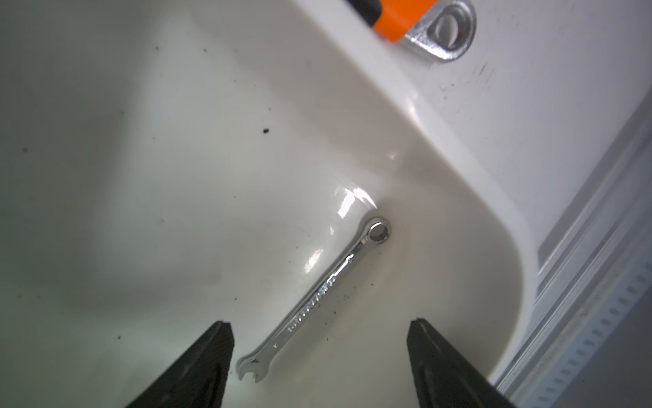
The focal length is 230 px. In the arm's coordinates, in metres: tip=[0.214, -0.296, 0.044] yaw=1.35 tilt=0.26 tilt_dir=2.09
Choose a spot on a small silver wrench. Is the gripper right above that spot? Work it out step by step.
Small silver wrench: pixel (323, 288)
Where the gripper would land: (311, 279)
Gap right in the image ≈ 0.008 m
Gap up in the image ≈ -0.006 m
Image right, in the arm's axes = (cos(yaw), sin(yaw)) = (cos(1.35), sin(1.35)) = (0.219, 0.976)
Image up, in the arm's axes = (-sin(yaw), cos(yaw)) = (-0.976, 0.219)
Move = gap right * image right + gap up * image up = 0.008 * (0.219, 0.976) + (-0.006) * (-0.976, 0.219) = (0.008, 0.006) m
New position = tip + move = (0.214, -0.296) + (0.008, 0.006) = (0.222, -0.290) m
Distance to move = sqrt(0.008^2 + 0.006^2) = 0.010 m
Lined up (within 0.02 m)? 0.010 < 0.02, so yes
